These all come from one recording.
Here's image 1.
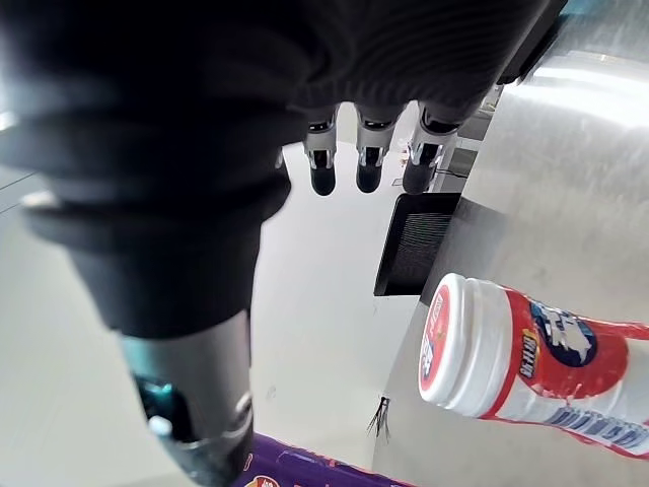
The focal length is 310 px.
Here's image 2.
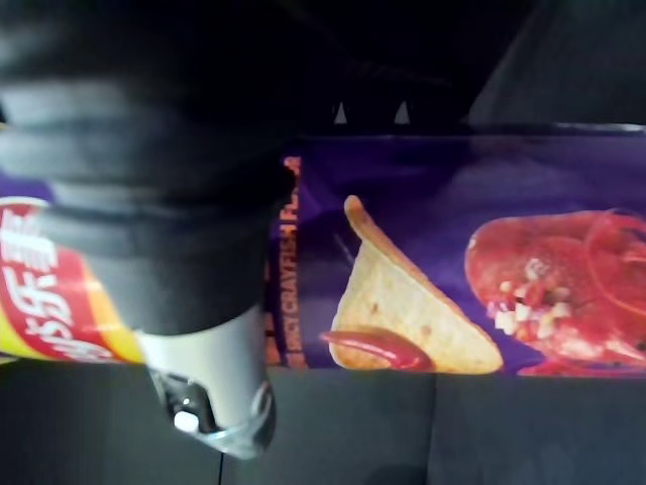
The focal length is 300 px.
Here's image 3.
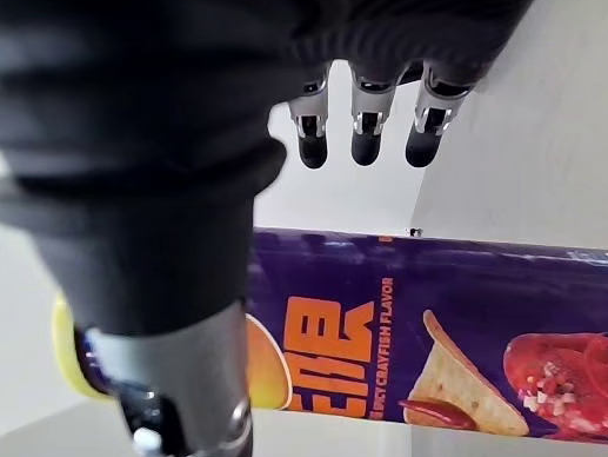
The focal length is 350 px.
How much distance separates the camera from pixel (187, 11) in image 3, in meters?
Estimated at 0.042 m.

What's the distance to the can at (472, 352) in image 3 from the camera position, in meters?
0.111 m from the camera.

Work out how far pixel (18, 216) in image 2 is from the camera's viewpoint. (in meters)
It's 0.072 m away.

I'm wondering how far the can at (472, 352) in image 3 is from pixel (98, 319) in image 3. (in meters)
I get 0.105 m.

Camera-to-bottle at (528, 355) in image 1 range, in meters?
Depth: 0.092 m.

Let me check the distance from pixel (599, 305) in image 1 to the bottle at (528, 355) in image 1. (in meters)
It's about 0.153 m.

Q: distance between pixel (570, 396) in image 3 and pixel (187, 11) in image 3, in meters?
About 0.144 m, straight-line.

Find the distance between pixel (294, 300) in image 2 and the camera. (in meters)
About 0.076 m from the camera.

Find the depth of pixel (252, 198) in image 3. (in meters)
The camera is 0.062 m from pixel (252, 198) in image 3.

